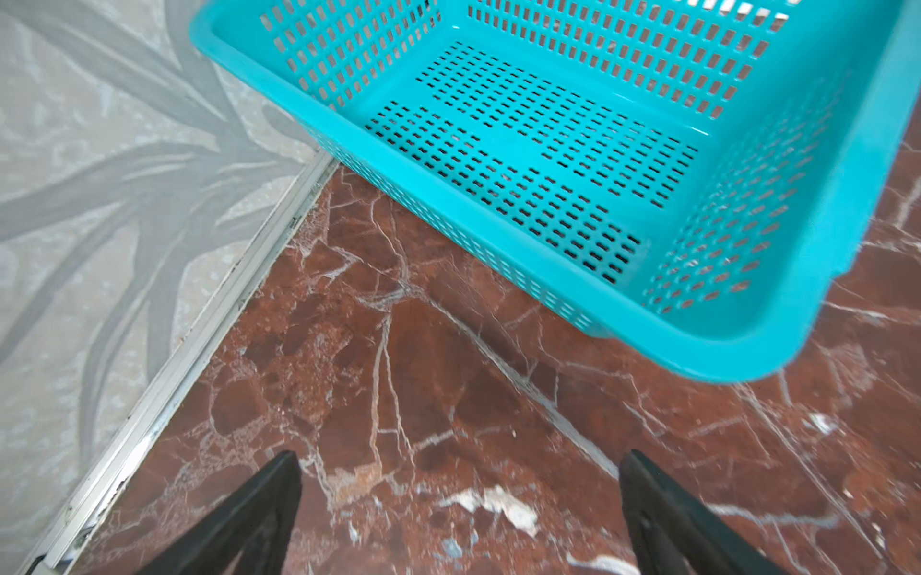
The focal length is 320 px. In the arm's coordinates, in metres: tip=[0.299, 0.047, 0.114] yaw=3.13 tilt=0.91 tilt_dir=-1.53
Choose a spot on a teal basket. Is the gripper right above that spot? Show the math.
Teal basket: pixel (650, 152)
Going straight down, the gripper lands at: (467, 462)
Error right in the picture: about 0.154 m
Error up in the picture: about 0.208 m
Picture right, in the arm's axes = (cos(yaw), sin(yaw)) = (cos(3.13), sin(3.13)) = (-1.000, 0.012)
Picture up, in the arm's axes = (-sin(yaw), cos(yaw)) = (-0.012, -1.000)
Move = error right * picture right + error up * picture up = 0.154 * (-1.000, 0.012) + 0.208 * (-0.012, -1.000) = (-0.156, -0.206) m
Target = tip + move = (0.299, 0.047) + (-0.156, -0.206) = (0.143, -0.159) m
Length of the move = sqrt((-0.156)^2 + (-0.206)^2) = 0.258 m
Lined up (within 0.02 m)? 0.258 >= 0.02, so no
